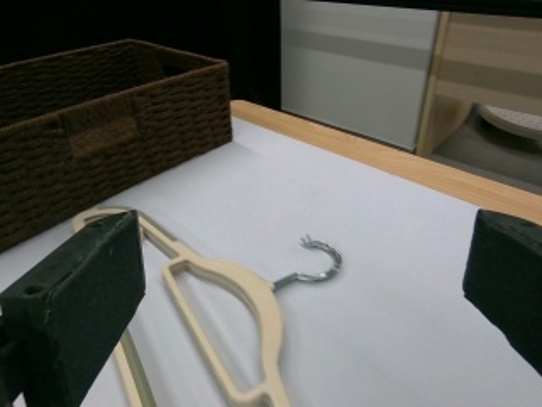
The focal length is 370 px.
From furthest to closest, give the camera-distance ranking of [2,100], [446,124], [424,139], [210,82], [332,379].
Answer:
[446,124]
[424,139]
[2,100]
[210,82]
[332,379]

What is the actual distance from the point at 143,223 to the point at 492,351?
0.348m

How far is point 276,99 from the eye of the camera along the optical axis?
168.9 centimetres

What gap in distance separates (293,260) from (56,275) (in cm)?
30.0

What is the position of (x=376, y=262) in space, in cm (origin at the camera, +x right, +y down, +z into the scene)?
(10.0, 5.5, 34.8)

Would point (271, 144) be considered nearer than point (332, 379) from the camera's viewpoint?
No

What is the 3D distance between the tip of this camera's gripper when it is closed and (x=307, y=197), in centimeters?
32.7

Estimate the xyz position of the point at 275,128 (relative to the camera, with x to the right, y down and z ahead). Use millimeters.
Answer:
(7, -130, 633)

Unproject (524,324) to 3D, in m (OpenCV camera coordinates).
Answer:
(0.055, 0.026, 0.079)

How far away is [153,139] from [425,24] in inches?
47.86

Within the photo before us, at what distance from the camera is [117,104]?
1.355 feet

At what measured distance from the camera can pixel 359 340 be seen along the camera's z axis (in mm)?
284

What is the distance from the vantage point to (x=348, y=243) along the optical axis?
37.0cm

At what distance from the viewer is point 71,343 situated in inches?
2.57

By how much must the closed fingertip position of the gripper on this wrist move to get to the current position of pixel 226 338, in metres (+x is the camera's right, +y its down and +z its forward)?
(-0.044, 0.100, 0.179)

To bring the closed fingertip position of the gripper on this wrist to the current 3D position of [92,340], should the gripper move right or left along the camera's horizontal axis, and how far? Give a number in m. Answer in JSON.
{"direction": "left", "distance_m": 0.044}

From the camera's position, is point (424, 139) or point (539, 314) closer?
point (539, 314)

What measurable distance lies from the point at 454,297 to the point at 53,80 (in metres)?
0.633

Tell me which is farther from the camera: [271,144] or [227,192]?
[271,144]

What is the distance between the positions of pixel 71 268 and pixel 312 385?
0.762 feet

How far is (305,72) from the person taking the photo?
1.744 meters

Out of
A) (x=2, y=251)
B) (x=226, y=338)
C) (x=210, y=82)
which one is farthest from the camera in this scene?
(x=210, y=82)

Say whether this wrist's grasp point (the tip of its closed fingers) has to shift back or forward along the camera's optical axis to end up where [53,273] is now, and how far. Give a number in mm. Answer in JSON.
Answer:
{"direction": "back", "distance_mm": 47}

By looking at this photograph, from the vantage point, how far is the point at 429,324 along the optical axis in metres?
0.291

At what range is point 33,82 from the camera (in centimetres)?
56.2

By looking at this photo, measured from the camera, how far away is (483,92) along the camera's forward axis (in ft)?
4.291

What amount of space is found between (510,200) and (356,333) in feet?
0.930
